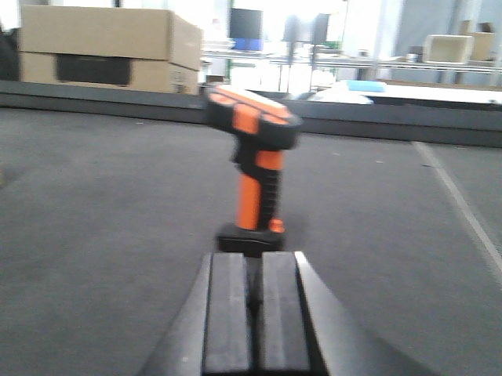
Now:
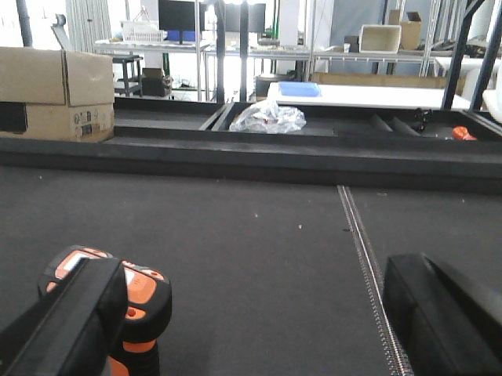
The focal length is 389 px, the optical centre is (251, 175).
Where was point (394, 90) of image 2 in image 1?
[464, 90]
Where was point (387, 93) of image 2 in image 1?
[456, 92]
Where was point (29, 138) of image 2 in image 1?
[131, 89]
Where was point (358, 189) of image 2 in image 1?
[433, 144]
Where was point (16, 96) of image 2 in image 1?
[124, 52]
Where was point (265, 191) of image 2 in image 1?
[342, 141]
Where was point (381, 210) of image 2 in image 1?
[460, 157]
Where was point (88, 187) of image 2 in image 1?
[182, 130]
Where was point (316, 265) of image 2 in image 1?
[399, 184]
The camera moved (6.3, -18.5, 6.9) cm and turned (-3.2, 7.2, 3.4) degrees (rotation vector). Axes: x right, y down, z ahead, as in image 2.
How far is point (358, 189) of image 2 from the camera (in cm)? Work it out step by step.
Match in image 1: (433, 144)
Lens distortion: small
Without the rotation = (433, 144) rotated by (3.2, -7.2, -3.4) degrees = (375, 115)
Shift in y = 115 - 189 = -74 px
Pixels from centre = 115 - 175 = -60 px
Depth = (focal length × move down - pixels from centre × move ahead) / shift = (389 × (-18.5) - (-60) × 6.9) / (-74) = (-7196.5 - (-414)) / (-74) = -6782.5 / (-74) = 91.7 cm
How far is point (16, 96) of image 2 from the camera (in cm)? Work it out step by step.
Match in image 1: (124, 52)
Lens distortion: small
Without the rotation = (124, 52) rotated by (3.2, -7.2, -3.4) degrees = (56, 30)
Shift in y = 30 - 96 = -66 px
Pixels from centre = 30 - 175 = -145 px
Depth = (focal length × move down - pixels from centre × move ahead) / shift = (389 × (-18.5) - (-145) × 6.9) / (-66) = (-7196.5 - (-1000.5)) / (-66) = -6196 / (-66) = 93.9 cm
